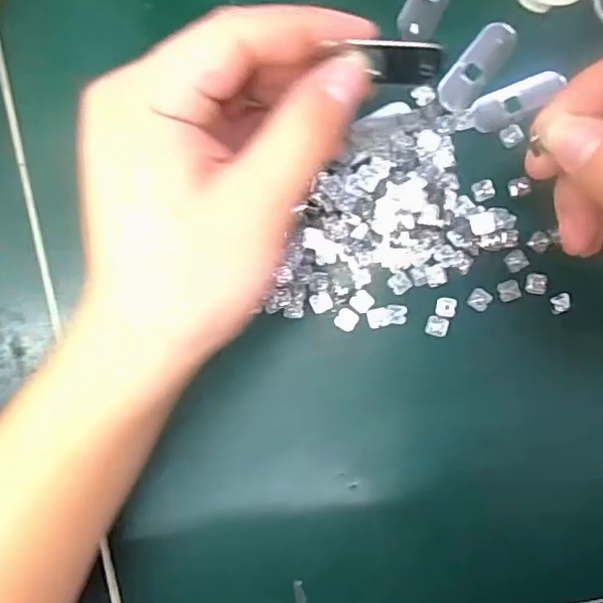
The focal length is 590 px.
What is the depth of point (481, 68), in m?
0.30
